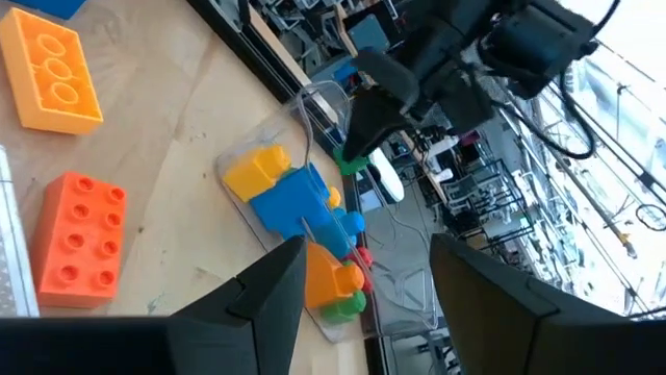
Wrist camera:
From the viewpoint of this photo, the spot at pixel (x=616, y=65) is 373 cm away.
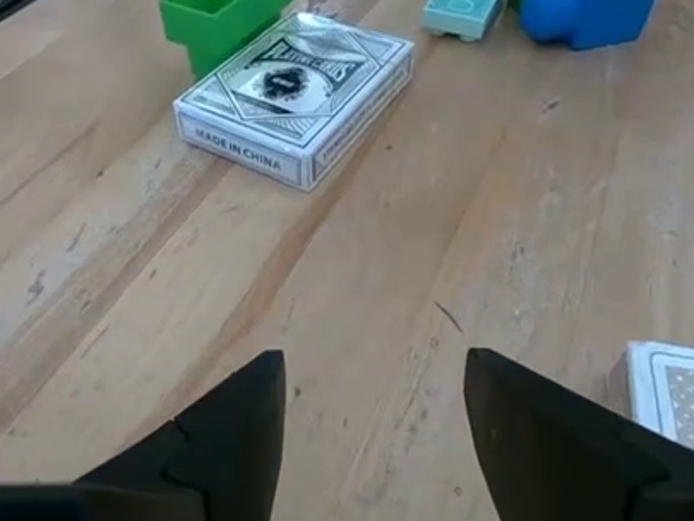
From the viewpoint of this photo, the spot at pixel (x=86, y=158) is 23 cm away.
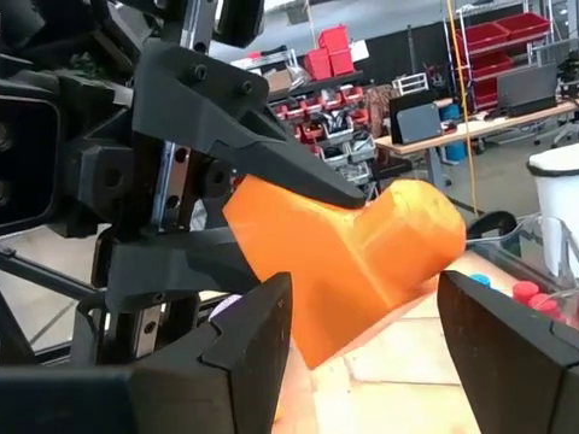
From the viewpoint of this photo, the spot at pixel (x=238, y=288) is 14 cm away.
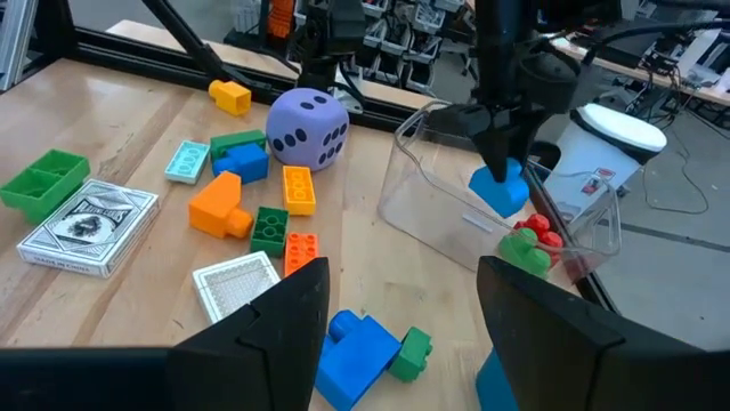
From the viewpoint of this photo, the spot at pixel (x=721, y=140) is 424 cm away.
